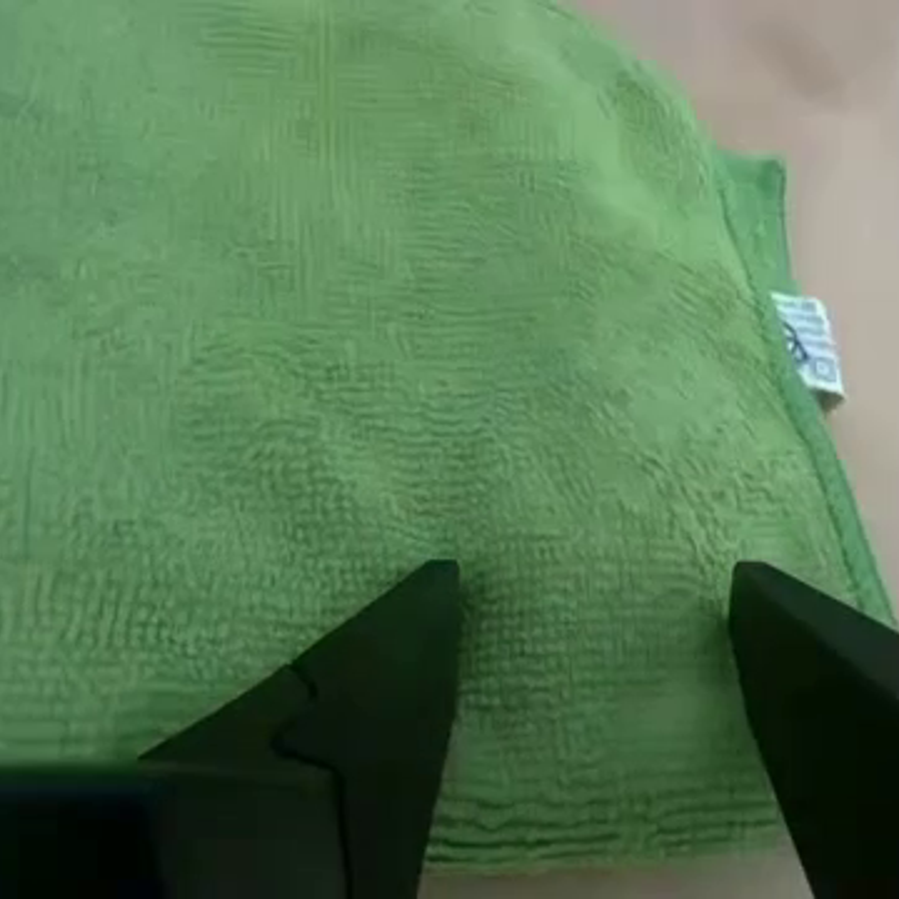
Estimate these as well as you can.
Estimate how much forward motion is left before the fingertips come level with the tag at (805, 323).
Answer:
~51 mm.
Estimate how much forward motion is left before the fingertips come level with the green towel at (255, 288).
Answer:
~21 mm.
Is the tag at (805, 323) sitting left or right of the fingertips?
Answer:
Right.
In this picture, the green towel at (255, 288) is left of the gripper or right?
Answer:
Left.
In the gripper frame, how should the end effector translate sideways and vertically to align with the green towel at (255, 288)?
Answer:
Left 49 mm / up 38 mm.
